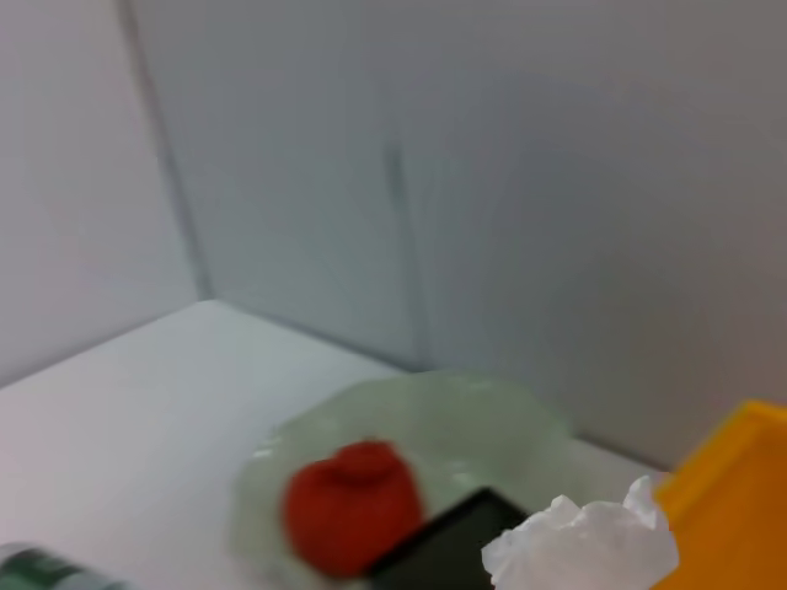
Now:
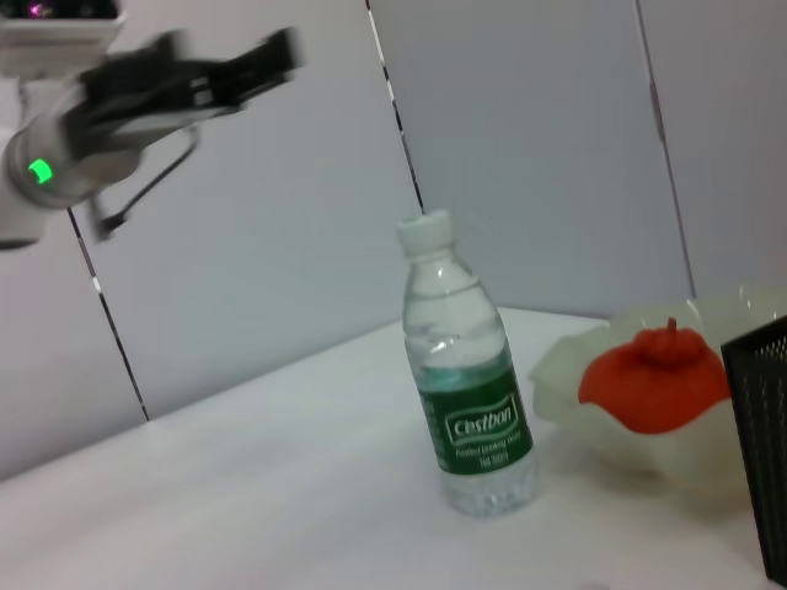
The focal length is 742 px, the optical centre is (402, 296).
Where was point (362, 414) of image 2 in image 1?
[81, 469]
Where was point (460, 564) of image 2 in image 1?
out of view
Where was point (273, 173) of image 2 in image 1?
out of view
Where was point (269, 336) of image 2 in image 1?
out of view
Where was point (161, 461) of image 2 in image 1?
out of view
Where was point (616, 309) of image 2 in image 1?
[356, 339]
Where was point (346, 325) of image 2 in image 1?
[84, 327]
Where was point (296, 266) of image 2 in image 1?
[20, 268]
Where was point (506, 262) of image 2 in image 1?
[257, 272]
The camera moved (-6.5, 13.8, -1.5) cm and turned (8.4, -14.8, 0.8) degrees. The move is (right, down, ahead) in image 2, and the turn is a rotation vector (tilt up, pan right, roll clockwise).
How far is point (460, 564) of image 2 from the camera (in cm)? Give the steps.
Match in image 1: out of view, so can't triangulate
Depth: about 40.4 cm
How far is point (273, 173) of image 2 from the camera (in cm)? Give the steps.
Match in image 1: out of view, so can't triangulate
Depth: about 89.2 cm
